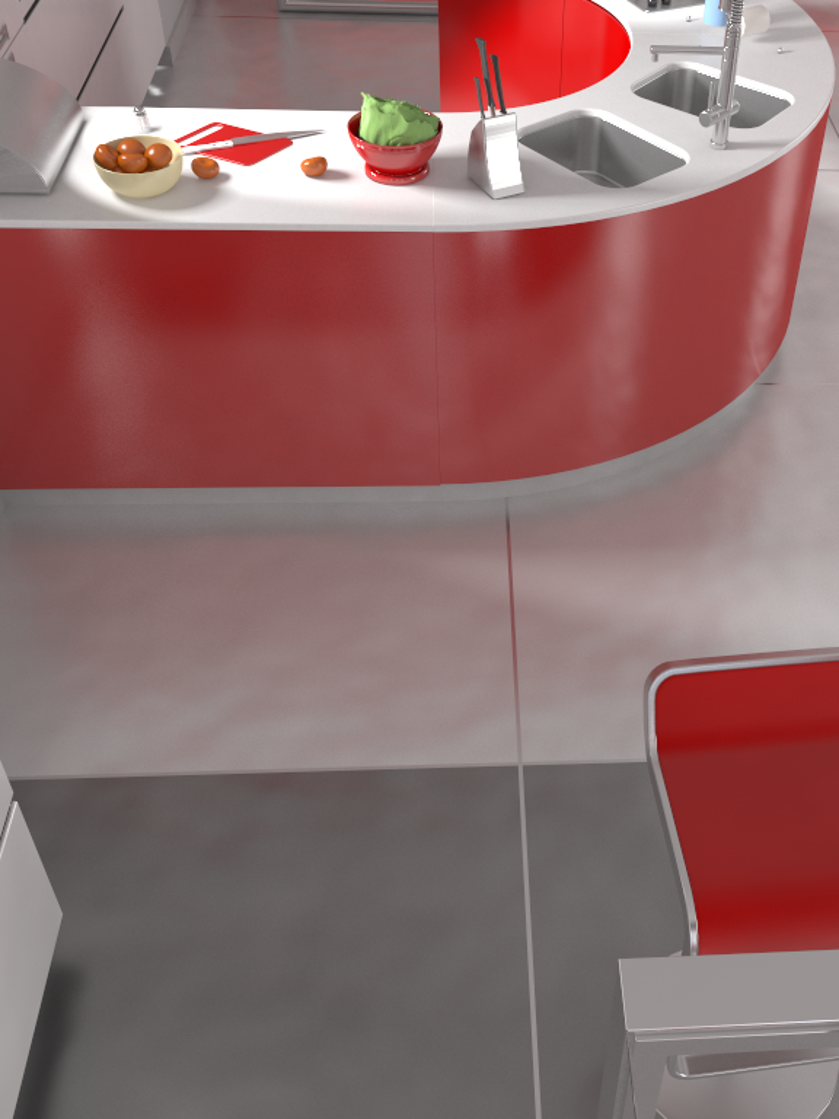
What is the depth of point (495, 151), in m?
3.066
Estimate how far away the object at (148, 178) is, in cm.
304.0
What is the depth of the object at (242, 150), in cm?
325.2
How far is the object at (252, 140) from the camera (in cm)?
326.5
